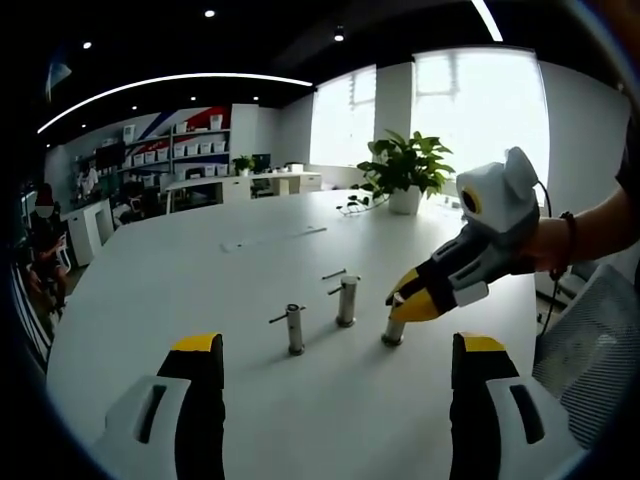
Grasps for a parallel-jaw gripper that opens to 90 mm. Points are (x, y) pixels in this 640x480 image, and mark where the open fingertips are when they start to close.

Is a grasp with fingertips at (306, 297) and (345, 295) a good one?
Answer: No

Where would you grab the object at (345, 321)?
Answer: [[337, 290], [359, 312]]

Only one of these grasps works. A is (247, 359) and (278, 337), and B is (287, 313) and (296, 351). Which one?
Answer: B

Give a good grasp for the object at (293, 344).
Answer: [[279, 341], [304, 319]]

